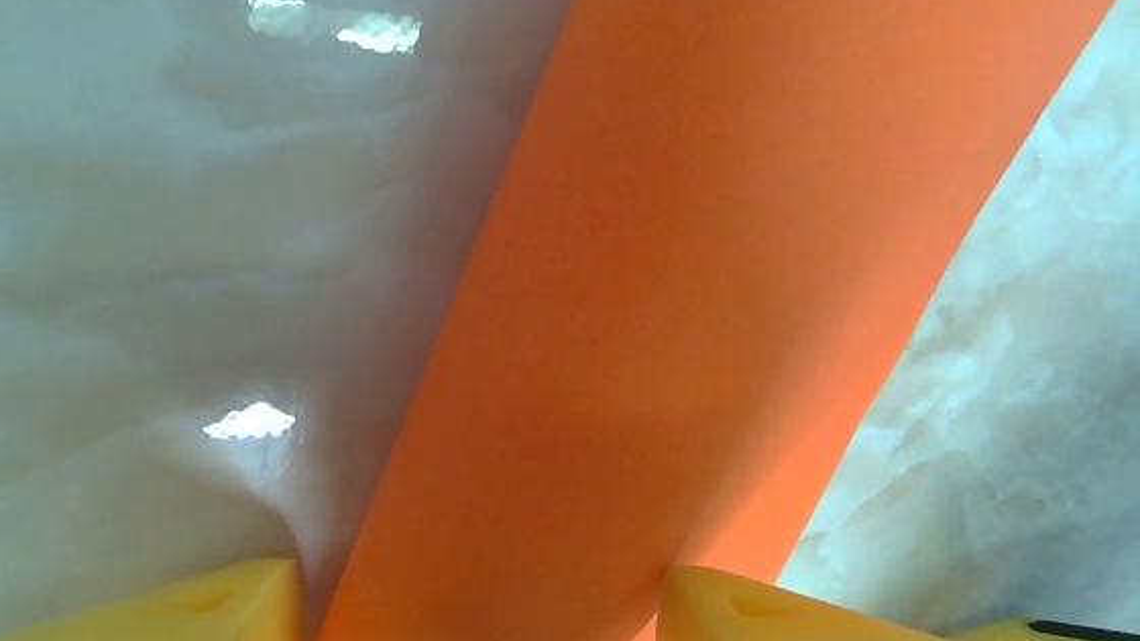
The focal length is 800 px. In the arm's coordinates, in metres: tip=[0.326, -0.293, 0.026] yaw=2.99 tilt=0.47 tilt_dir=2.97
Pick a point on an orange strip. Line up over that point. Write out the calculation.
Orange strip: at (835, 11)
Spot straight below the gripper: (480, 598)
Error right in the image ~ 0.043 m
Error up in the image ~ 0.063 m
Image right, in the arm's axes = (cos(yaw), sin(yaw)) = (cos(2.99), sin(2.99)) = (-0.989, 0.151)
Image up, in the arm's axes = (-sin(yaw), cos(yaw)) = (-0.151, -0.989)
Move = error right * image right + error up * image up = 0.043 * (-0.989, 0.151) + 0.063 * (-0.151, -0.989) = (-0.052, -0.056) m
New position = tip + move = (0.326, -0.293) + (-0.052, -0.056) = (0.274, -0.349) m
Length of the move = sqrt((-0.052)**2 + (-0.056)**2) = 0.076 m
Lined up to begin with (within 0.02 m)? 0.076 >= 0.02, so no
